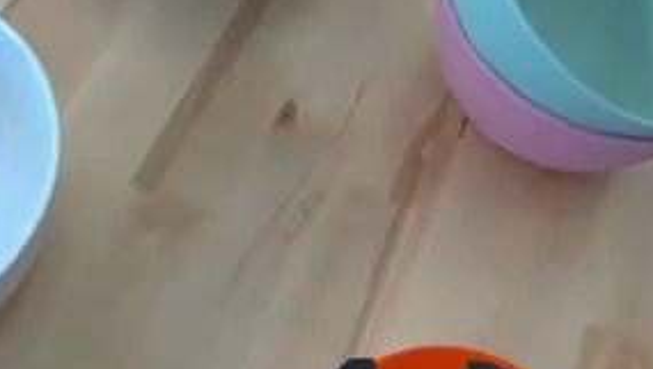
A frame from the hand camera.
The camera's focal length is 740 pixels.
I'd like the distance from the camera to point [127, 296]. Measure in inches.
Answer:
about 12.3 inches
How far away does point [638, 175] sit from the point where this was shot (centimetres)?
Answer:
about 38.7 centimetres
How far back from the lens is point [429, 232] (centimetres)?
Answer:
about 35.0 centimetres
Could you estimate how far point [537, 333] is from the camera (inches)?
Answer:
about 13.2 inches
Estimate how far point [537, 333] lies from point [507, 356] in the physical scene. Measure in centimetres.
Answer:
about 2.0 centimetres
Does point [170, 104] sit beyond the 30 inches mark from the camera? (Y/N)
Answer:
N
